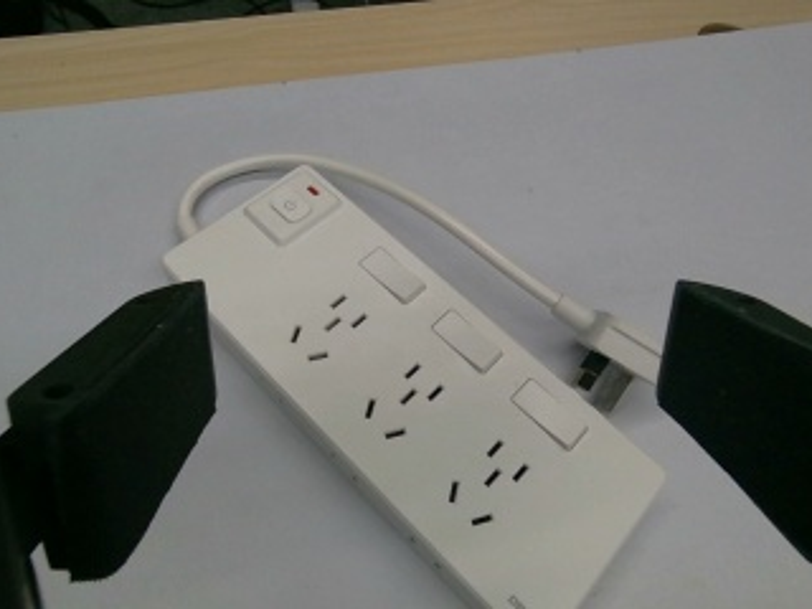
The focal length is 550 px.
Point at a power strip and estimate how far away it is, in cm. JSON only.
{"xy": [513, 488], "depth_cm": 20.3}
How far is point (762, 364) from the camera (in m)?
0.080
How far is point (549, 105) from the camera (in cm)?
34.2
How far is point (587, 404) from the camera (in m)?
0.222
